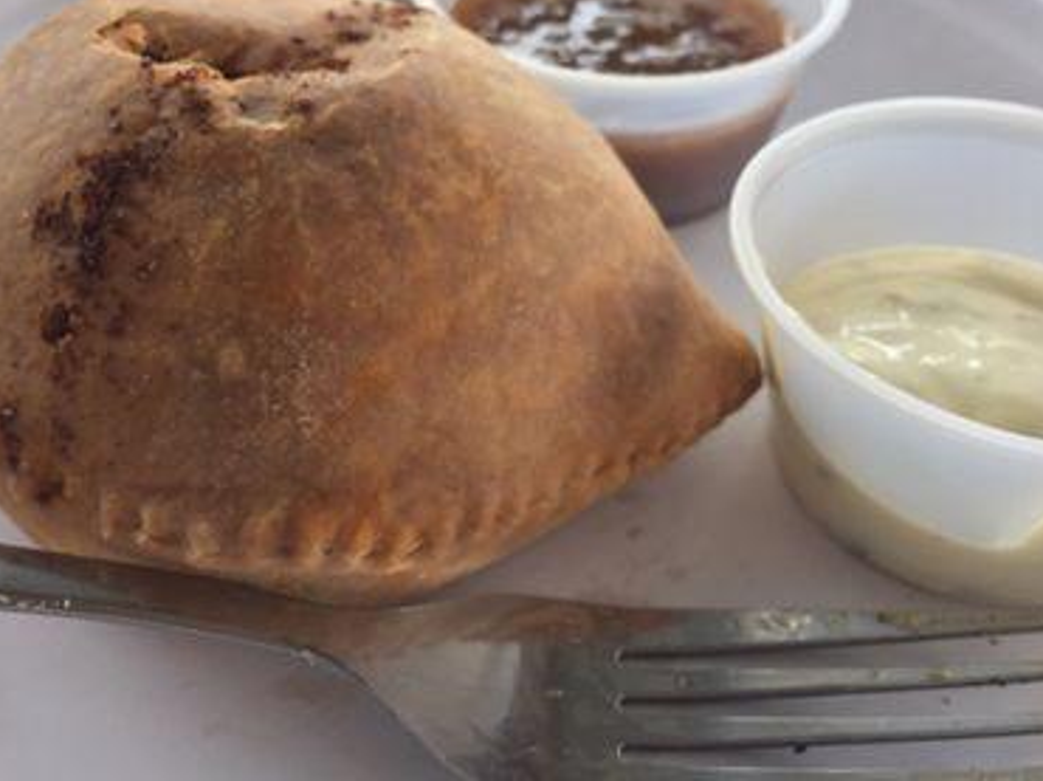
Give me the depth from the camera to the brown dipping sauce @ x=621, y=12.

36.5 cm

